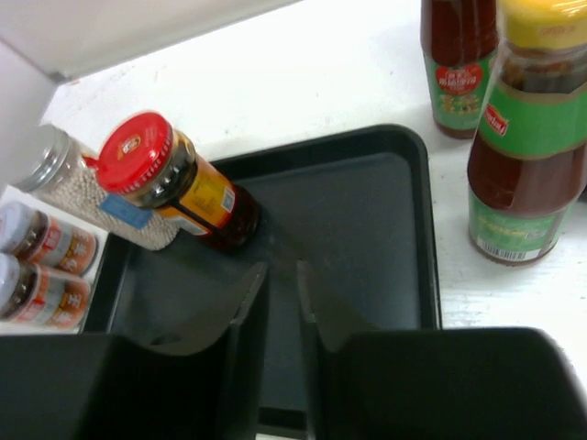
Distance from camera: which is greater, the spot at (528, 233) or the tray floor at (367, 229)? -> the tray floor at (367, 229)
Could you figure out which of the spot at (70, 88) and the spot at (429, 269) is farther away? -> the spot at (70, 88)
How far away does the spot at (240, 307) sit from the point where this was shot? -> 9.4 cm
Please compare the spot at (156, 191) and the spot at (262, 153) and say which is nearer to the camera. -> the spot at (156, 191)
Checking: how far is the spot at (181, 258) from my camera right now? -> 37.5 cm
